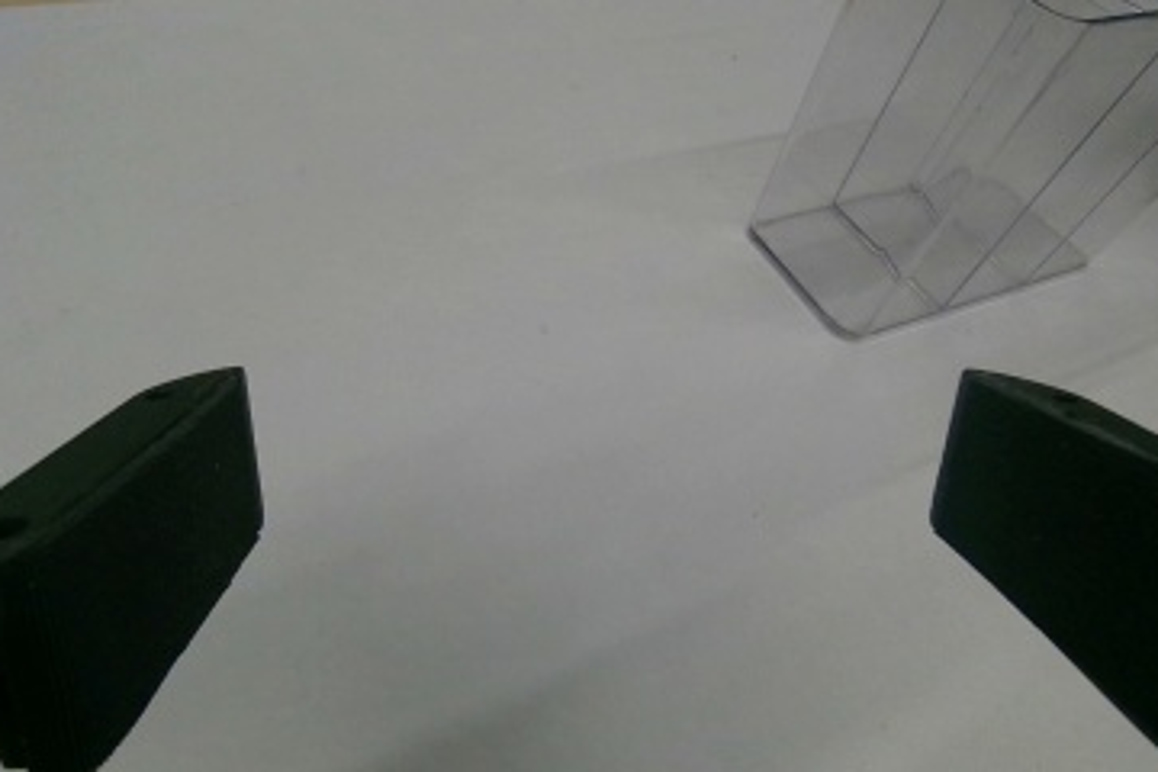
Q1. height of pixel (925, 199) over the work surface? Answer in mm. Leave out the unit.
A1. 48

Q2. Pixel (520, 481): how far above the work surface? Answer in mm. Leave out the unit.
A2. 0

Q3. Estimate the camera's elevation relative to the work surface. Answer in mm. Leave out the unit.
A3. 155

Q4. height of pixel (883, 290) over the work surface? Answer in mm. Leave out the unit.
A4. 17

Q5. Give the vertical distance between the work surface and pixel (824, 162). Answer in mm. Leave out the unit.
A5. 37

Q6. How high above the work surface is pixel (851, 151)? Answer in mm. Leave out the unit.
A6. 45

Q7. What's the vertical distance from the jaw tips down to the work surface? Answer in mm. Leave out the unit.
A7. 64

